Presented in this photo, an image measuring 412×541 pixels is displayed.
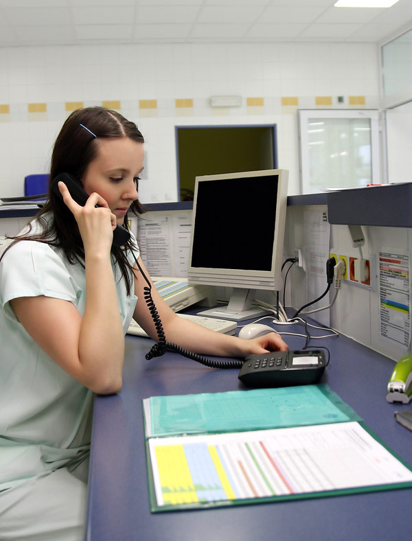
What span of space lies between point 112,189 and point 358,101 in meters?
5.31

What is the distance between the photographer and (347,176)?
18.9 ft

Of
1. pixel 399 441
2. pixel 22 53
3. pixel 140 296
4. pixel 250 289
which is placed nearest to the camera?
pixel 399 441

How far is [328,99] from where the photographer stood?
5695 millimetres

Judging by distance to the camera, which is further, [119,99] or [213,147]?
[213,147]

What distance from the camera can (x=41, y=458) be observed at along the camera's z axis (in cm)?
104

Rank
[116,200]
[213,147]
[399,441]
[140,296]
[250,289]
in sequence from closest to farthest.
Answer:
[399,441]
[116,200]
[140,296]
[250,289]
[213,147]

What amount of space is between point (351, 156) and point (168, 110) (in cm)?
215

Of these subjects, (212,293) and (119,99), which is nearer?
(212,293)

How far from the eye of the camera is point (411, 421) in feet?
2.57

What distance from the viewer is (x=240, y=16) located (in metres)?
4.77

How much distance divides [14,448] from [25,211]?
46.8 inches

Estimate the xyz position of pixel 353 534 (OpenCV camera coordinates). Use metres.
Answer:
(0.16, 0.28, 0.54)

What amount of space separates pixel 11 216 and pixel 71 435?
1160 millimetres

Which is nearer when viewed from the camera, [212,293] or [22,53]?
[212,293]

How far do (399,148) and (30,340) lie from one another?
5.58 metres

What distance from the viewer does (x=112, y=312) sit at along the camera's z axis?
98 cm

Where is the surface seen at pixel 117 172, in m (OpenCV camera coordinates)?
(-0.20, -0.22, 1.12)

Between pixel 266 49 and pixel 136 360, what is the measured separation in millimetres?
5169

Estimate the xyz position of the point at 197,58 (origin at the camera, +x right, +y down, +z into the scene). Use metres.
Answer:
(-0.09, -2.30, 5.46)

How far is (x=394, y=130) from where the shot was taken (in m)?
5.79

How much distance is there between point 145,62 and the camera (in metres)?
5.39

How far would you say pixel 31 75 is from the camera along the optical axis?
527cm
